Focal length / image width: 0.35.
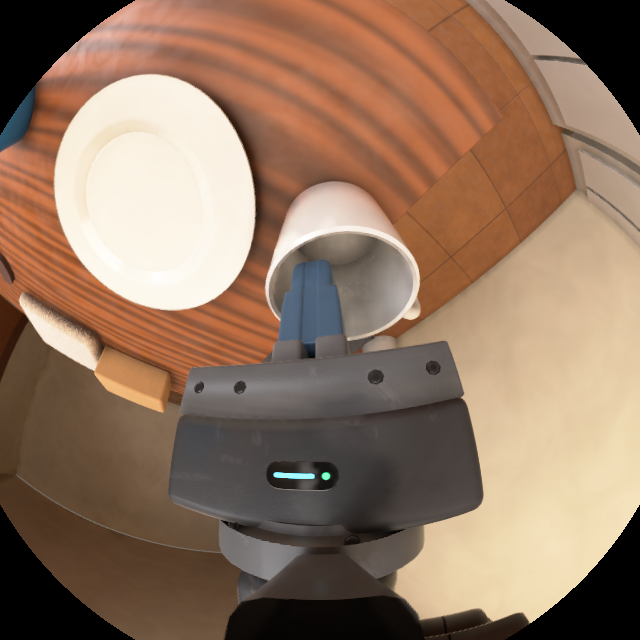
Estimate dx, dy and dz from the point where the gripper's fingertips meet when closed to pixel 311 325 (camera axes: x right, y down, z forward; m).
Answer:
(-0.002, 0.022, -0.042)

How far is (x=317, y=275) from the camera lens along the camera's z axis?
105 millimetres

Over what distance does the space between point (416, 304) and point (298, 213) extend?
113 mm

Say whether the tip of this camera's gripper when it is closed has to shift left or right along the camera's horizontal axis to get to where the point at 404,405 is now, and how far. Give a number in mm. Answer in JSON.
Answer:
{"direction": "right", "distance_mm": 24}

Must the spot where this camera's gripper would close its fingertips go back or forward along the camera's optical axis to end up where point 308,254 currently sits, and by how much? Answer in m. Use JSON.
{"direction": "forward", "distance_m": 0.071}

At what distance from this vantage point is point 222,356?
0.356 metres

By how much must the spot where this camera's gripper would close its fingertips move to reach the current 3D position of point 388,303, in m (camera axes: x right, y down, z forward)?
(0.050, 0.008, 0.023)

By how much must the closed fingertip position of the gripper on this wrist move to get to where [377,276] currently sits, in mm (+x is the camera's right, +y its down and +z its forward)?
(48, -15, 44)

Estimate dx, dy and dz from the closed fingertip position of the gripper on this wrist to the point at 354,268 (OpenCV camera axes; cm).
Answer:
(3.3, -2.8, 7.0)

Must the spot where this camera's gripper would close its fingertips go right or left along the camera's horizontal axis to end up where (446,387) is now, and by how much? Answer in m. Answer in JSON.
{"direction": "right", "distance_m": 0.037}

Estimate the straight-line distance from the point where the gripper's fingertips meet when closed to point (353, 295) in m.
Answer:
0.059

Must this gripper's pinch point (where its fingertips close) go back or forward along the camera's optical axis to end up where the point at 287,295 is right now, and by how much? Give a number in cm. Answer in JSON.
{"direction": "back", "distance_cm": 2.9}

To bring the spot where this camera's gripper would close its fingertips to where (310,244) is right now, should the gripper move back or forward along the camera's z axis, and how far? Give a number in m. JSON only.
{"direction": "forward", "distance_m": 0.062}

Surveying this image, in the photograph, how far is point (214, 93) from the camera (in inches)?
3.39

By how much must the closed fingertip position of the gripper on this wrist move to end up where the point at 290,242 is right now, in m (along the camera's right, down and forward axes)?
(-0.013, -0.017, -0.029)

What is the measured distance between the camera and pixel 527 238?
0.883 meters

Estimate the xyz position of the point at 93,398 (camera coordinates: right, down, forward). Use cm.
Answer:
(-395.1, 136.9, 225.4)

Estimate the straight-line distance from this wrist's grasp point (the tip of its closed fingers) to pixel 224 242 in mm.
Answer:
105

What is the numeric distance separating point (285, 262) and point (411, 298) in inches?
3.68

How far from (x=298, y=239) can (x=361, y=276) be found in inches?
4.04
